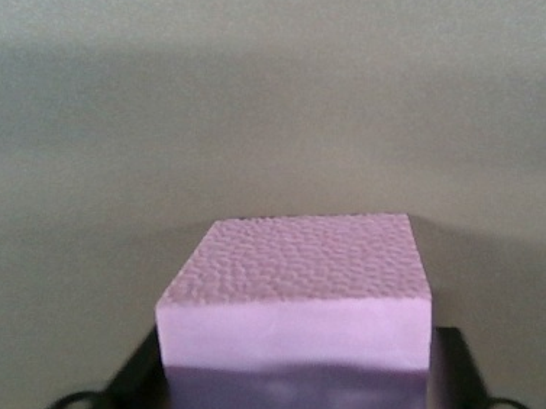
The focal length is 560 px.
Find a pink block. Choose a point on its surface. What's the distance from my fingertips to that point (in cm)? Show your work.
Where the fingertips would meet: pixel (308, 365), depth ≈ 16.4 cm
Pink block: pixel (296, 319), depth ≈ 11.9 cm
Forward = object depth − fingertip depth = 11.9 − 16.4 = -4.5 cm
Right of the fingertips ≈ 0.0 cm
Down from the fingertips ≈ -2.7 cm
Straight-line distance = √(forward² + right² + down²) = √((-4.5)² + 0.0² + (-2.7)²) = 5.2 cm
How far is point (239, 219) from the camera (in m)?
0.174
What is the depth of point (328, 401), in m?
0.123
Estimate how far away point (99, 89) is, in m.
0.167
